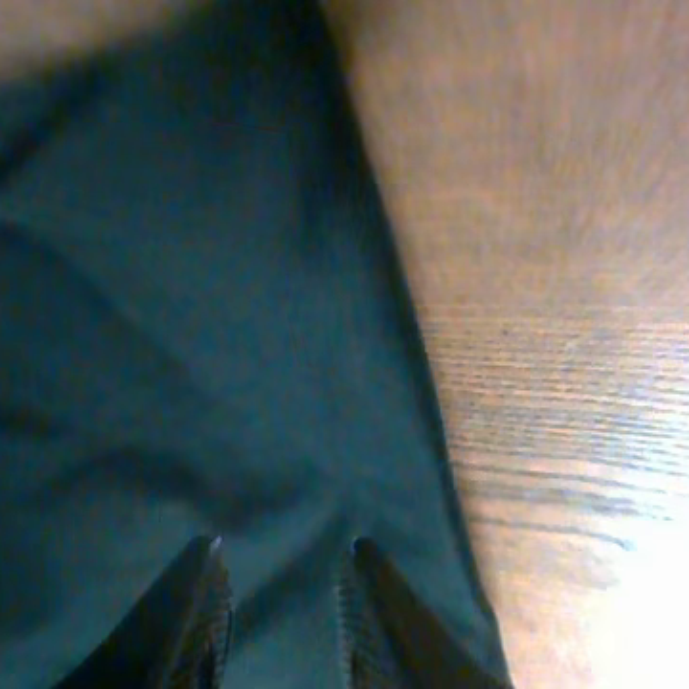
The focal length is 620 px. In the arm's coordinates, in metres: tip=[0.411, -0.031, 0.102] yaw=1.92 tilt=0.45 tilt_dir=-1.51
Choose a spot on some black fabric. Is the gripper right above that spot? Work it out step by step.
Black fabric: pixel (48, 355)
Going straight down, the gripper lands at: (432, 361)
Error right in the picture ≈ -0.157 m
Error up in the picture ≈ -0.022 m
Picture right, in the arm's axes = (cos(yaw), sin(yaw)) = (cos(1.92), sin(1.92)) = (-0.342, 0.940)
Picture up, in the arm's axes = (-sin(yaw), cos(yaw)) = (-0.940, -0.342)
Move = error right × picture right + error up × picture up = -0.157 × (-0.342, 0.940) + (-0.022) × (-0.940, -0.342) = (0.074, -0.140) m
Target = tip + move = (0.411, -0.031) + (0.074, -0.140) = (0.485, -0.171) m
Distance to move = √(0.074² + (-0.140)²) = 0.158 m
Lined up (within 0.02 m)? 0.158 ≥ 0.02, so no
